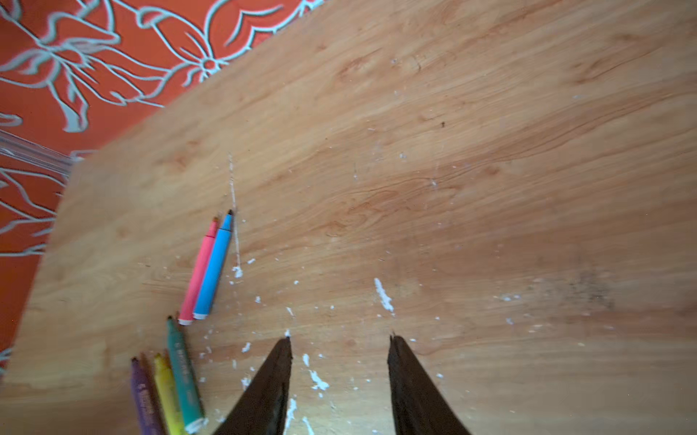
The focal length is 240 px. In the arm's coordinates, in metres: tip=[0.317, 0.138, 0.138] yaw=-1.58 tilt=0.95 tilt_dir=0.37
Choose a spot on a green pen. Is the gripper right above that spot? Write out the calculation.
Green pen: pixel (182, 376)
Where the gripper would land: (407, 331)
Gap right in the picture ≈ -0.241 m
Gap up in the picture ≈ -0.044 m
Picture right, in the arm's axes = (cos(yaw), sin(yaw)) = (cos(-1.58), sin(-1.58)) = (-0.009, -1.000)
Picture up, in the arm's axes = (-sin(yaw), cos(yaw)) = (1.000, -0.009)
Move = gap right × picture right + gap up × picture up = -0.241 × (-0.009, -1.000) + (-0.044) × (1.000, -0.009) = (-0.042, 0.241) m
Target = tip + move = (0.317, 0.138) + (-0.042, 0.241) = (0.275, 0.379) m
Length of the move = √((-0.042)² + 0.241²) = 0.245 m
Lined up (within 0.02 m)? 0.245 ≥ 0.02, so no
